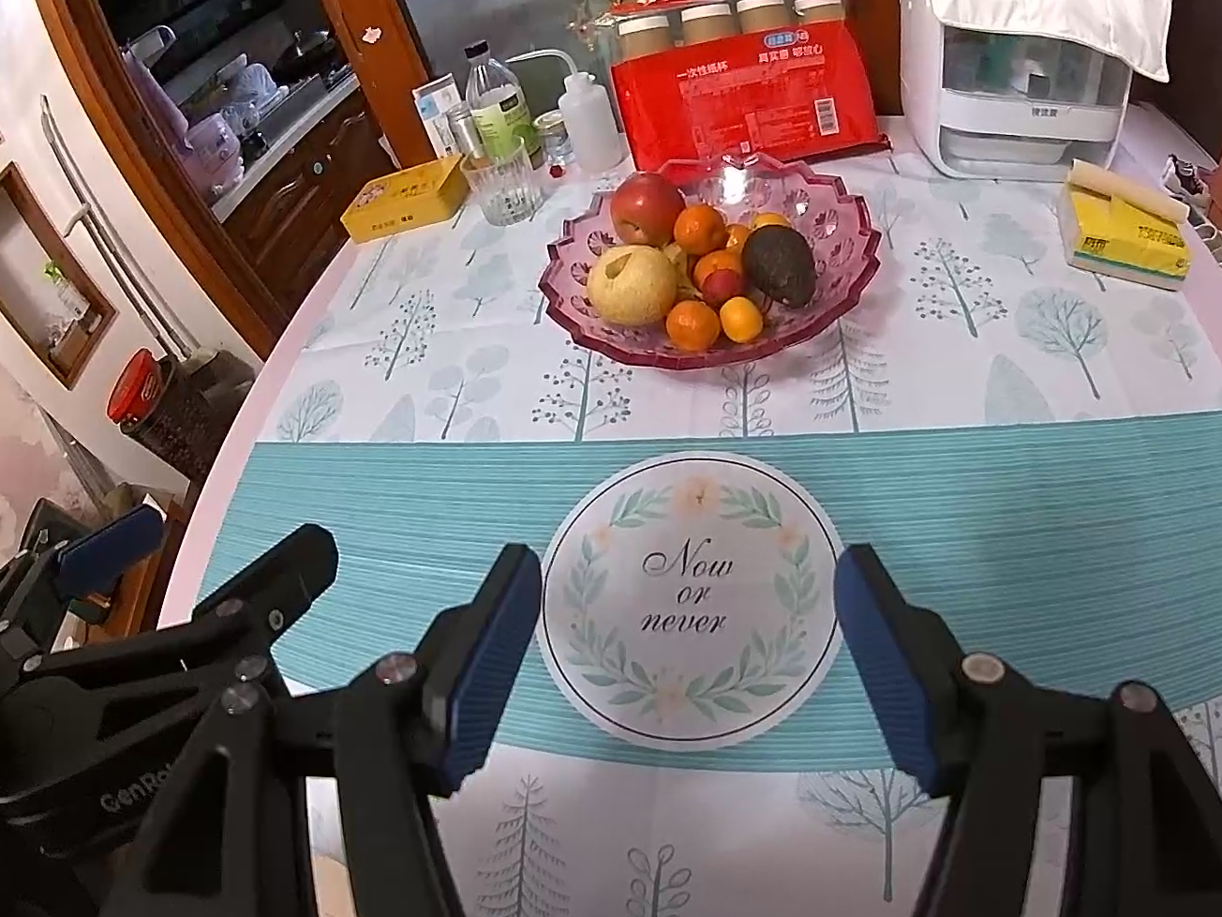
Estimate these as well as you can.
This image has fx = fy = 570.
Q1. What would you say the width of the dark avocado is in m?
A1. 0.057 meters

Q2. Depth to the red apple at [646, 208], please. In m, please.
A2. 0.473 meters

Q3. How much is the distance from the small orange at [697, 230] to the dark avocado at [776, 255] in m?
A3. 0.074 meters

